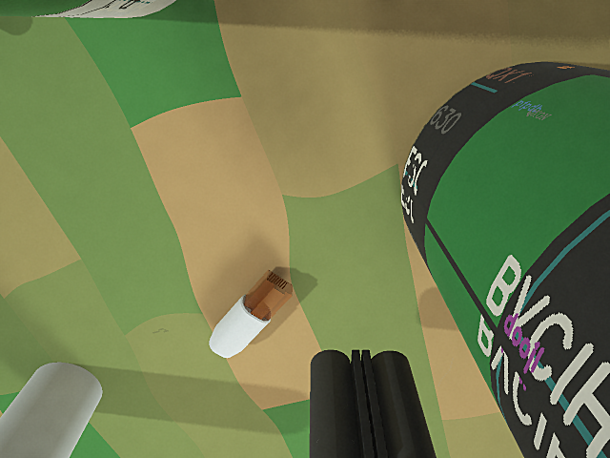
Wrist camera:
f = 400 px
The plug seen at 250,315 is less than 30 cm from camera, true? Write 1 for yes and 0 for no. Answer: 1
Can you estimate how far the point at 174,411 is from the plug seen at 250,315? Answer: approximately 8.0 cm
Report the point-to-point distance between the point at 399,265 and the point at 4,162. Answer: approximately 14.2 cm
